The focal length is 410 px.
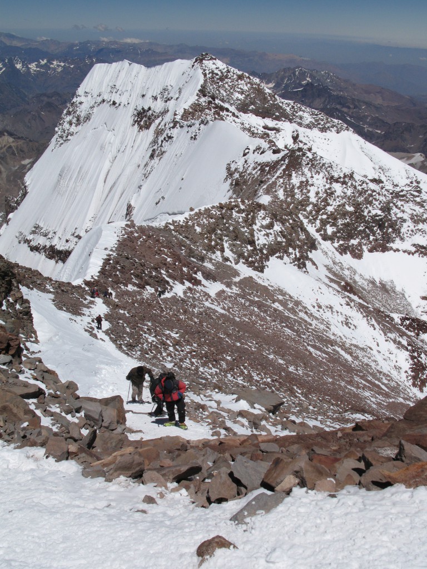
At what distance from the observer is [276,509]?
4.77 metres

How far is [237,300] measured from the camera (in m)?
23.9

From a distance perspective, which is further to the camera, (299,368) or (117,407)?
(299,368)

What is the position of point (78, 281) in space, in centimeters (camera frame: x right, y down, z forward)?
(-583, -13, 1767)

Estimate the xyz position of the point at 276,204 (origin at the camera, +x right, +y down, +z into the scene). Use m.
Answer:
(6.42, -8.17, 41.75)

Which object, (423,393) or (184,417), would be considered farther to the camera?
(423,393)

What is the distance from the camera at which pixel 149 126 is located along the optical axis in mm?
77062

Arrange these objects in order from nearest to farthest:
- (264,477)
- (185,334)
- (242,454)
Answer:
(264,477) → (242,454) → (185,334)

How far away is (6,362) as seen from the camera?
8805 mm

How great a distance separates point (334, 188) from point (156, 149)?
33403 mm

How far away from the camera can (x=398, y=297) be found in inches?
1638

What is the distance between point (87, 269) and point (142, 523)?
600 inches

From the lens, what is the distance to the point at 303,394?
15.8 meters

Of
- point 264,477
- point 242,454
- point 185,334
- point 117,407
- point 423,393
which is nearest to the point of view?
point 264,477

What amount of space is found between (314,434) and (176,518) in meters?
4.50

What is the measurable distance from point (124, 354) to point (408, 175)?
79.5 metres

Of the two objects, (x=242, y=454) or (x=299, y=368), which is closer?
(x=242, y=454)

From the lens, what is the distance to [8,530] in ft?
15.3

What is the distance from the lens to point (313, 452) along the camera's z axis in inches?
257

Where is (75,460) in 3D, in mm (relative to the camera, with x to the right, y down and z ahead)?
(-2095, 2679, 6250)

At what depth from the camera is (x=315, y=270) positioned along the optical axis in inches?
1476

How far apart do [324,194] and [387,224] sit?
25.4 ft

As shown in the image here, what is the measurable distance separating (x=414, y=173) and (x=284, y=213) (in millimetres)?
52831
